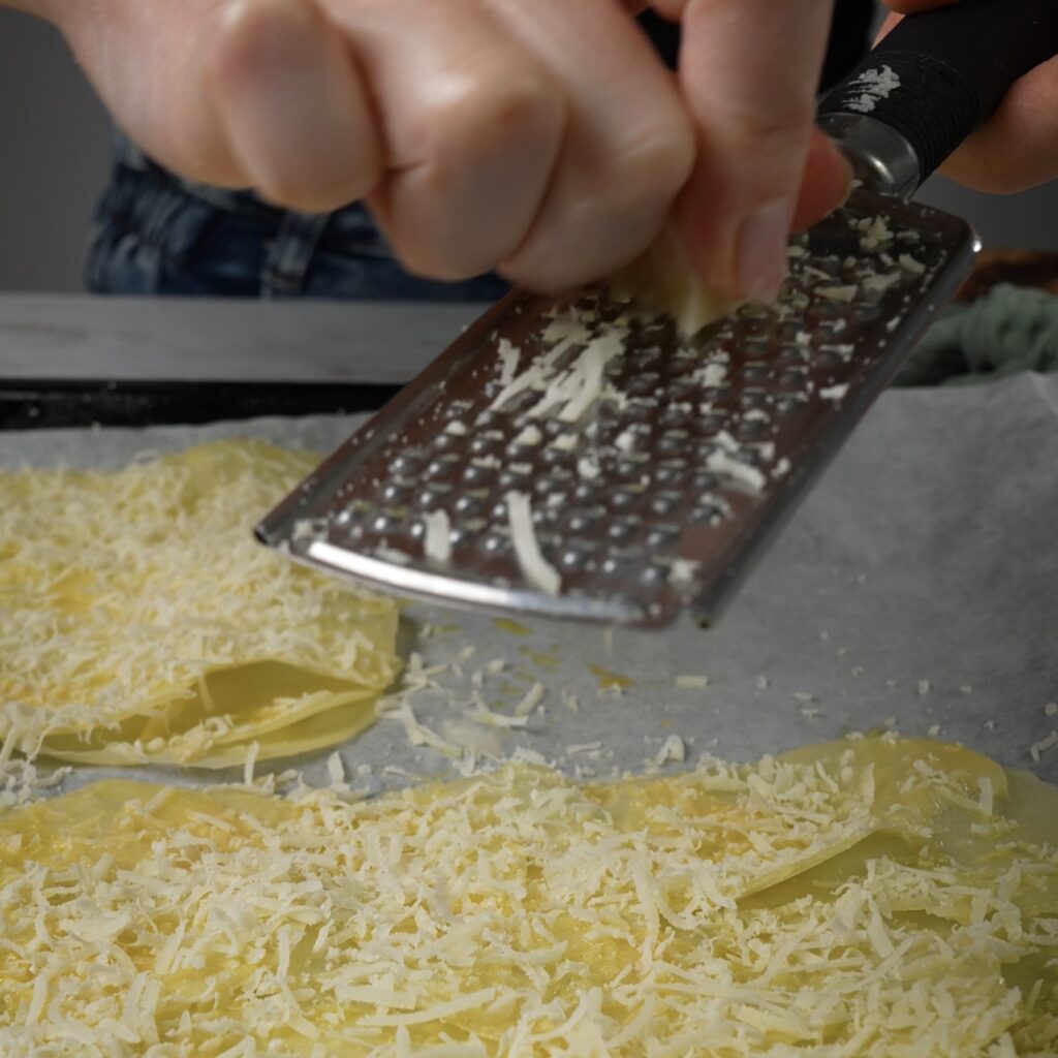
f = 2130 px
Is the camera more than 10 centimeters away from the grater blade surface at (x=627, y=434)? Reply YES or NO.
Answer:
YES
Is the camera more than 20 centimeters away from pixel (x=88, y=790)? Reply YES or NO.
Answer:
YES
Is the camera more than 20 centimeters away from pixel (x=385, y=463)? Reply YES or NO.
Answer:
YES
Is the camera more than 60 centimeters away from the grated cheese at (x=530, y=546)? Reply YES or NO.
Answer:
NO
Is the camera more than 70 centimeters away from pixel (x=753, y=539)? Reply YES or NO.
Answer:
NO
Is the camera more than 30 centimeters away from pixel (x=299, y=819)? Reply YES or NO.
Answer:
YES
